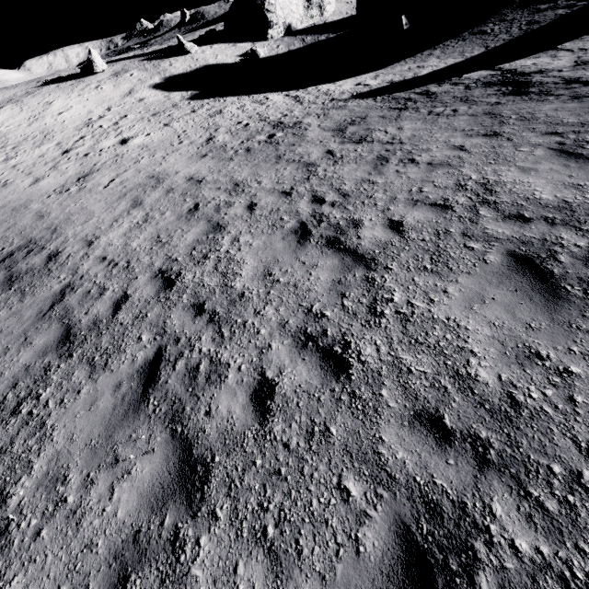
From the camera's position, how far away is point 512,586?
7.06 feet

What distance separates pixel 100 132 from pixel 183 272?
1827 cm

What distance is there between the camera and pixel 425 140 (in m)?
9.02

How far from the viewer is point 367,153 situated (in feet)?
30.7

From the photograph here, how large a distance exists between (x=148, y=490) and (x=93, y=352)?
293 centimetres

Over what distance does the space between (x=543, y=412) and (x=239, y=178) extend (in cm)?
987

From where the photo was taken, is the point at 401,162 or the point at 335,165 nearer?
the point at 401,162

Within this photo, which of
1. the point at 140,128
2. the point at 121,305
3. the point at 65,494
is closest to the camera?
the point at 65,494

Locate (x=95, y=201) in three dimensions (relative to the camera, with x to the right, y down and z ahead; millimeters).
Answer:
(-7458, -3496, 11023)

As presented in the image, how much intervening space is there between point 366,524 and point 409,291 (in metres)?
3.01

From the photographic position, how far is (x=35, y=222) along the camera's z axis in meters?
10.5

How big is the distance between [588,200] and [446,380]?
14.4 ft

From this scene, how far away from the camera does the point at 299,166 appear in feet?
32.3

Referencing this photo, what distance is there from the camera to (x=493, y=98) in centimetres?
1067

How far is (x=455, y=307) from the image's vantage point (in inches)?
159

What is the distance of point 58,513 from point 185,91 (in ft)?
96.6

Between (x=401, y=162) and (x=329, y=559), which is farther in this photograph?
(x=401, y=162)

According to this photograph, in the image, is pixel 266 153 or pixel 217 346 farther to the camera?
pixel 266 153

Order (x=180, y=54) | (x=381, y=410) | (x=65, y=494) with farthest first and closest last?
(x=180, y=54) > (x=65, y=494) > (x=381, y=410)

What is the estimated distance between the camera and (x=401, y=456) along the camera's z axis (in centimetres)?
292

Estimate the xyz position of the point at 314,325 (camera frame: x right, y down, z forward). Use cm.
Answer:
(30, 47, 445)

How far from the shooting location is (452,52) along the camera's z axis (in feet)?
65.9

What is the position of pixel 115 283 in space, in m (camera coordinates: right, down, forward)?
(-4.08, -0.24, 6.71)
